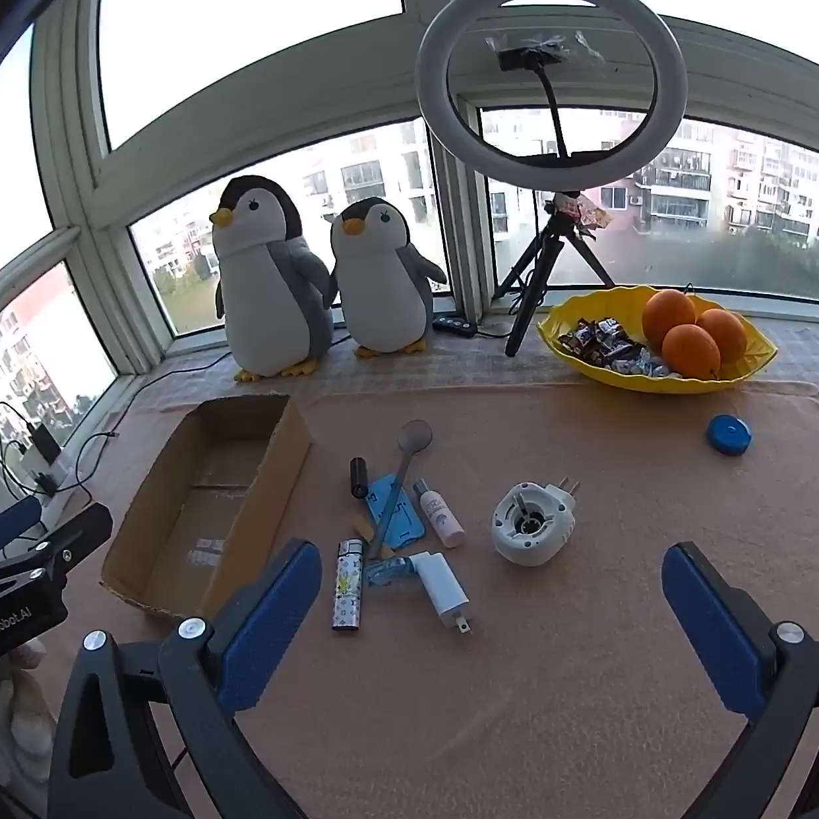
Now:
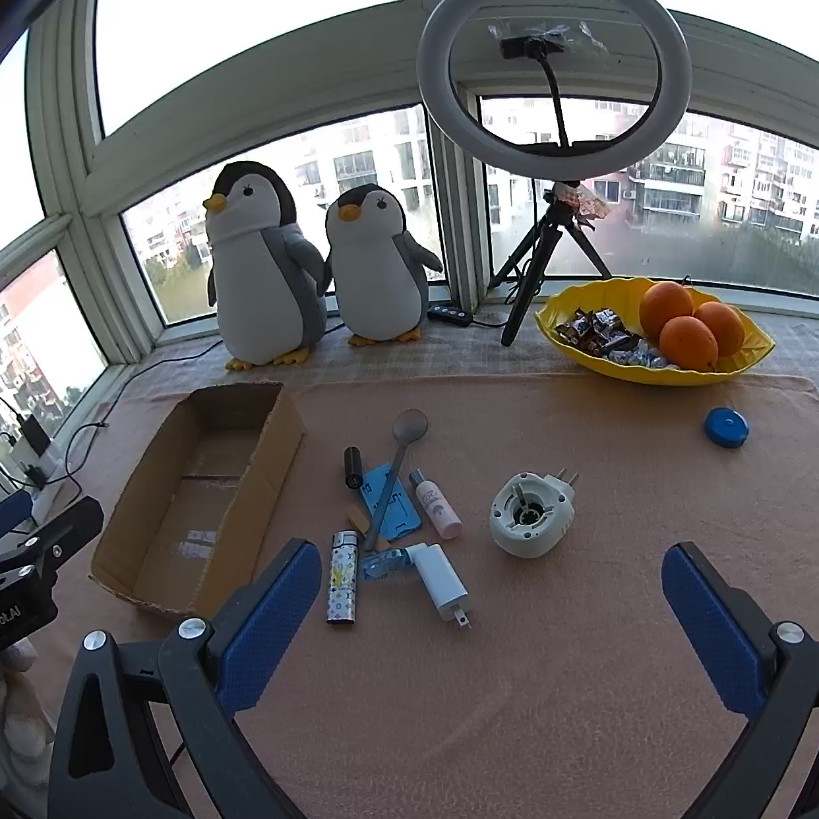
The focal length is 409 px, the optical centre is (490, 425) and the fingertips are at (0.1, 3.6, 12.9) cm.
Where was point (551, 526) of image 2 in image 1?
[552, 535]
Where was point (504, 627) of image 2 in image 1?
[505, 634]
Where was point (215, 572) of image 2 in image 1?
[223, 579]
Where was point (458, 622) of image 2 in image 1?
[460, 629]
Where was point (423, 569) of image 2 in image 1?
[425, 577]
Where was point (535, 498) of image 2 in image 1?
[536, 507]
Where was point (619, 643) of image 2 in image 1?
[619, 650]
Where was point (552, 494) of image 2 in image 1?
[552, 503]
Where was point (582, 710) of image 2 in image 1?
[581, 716]
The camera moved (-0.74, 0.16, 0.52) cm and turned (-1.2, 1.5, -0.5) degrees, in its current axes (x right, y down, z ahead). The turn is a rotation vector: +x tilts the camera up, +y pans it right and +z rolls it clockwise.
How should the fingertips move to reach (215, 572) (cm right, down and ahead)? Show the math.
Same point in image 1: (223, 579)
Lens distortion: too large to triangulate
Depth by eye: about 24.7 cm
Right of the camera: about -21.0 cm
Down from the camera: about 11.2 cm
Offset = (right, down, depth) - fingertips = (-21.0, 11.2, 24.7) - (0.1, 3.6, 12.9) = (-21.1, 7.6, 11.8) cm
Between the fingers? no
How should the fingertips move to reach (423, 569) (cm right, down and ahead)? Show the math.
Same point in image 1: (425, 577)
Lens distortion: small
Corrected for the turn = (425, 577) rotated by (1.2, -1.5, 0.5) degrees = (413, 567)
Disparity in x = 413 - 423 = -10 px
Pixels from centre = 413 - 490 = -77 px
Depth = (focal length * move right - pixels from centre * move ahead) / disparity = (409 * (-0.74) - (-77) * 0.52) / (-10) = (-302.66 - (-40.04)) / (-10) = -262.62 / (-10) = 26.3 cm
Right of the camera: about -4.6 cm
Down from the camera: about 9.7 cm
Offset = (right, down, depth) - fingertips = (-4.6, 9.7, 26.3) - (0.1, 3.6, 12.9) = (-4.7, 6.1, 13.4) cm
Between the fingers? no
